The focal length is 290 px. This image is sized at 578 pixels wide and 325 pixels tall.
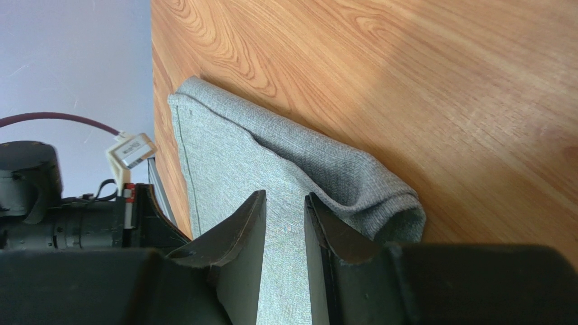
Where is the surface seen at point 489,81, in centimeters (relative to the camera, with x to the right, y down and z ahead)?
(5.9, -2.3, 8.3)

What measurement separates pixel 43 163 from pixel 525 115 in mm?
356

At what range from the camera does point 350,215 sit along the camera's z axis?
126 millimetres

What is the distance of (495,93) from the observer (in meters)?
0.083

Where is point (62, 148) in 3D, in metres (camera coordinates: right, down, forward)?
(-0.433, -0.025, 0.559)

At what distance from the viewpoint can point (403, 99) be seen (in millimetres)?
108

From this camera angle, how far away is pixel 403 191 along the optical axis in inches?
4.27

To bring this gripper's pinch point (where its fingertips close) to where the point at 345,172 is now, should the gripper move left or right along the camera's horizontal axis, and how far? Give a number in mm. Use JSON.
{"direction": "right", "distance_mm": 28}

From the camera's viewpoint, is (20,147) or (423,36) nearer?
(423,36)

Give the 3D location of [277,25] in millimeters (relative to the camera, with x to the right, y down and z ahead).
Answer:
(-4, -78, 165)

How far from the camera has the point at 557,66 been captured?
0.071 m

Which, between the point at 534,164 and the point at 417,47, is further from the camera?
the point at 417,47

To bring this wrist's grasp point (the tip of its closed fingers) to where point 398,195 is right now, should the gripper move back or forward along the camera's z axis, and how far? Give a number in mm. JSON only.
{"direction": "back", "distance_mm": 40}

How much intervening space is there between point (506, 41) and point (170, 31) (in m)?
0.362

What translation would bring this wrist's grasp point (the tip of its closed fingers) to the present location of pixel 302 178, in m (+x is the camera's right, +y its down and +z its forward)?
(0.010, -0.009, 0.001)

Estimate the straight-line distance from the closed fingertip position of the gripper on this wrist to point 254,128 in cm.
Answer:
5.9

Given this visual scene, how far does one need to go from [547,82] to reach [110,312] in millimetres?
102

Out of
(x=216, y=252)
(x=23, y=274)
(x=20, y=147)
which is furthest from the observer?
(x=20, y=147)

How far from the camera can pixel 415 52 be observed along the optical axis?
0.101m

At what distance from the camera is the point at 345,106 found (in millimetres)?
133

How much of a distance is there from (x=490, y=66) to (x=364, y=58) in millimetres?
47

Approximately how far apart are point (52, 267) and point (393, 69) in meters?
0.112

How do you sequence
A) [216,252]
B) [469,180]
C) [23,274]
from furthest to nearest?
[469,180], [216,252], [23,274]

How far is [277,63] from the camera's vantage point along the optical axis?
171 mm

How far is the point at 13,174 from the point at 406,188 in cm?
32.8

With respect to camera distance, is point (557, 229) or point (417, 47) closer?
point (557, 229)

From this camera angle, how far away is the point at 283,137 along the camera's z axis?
0.545 ft
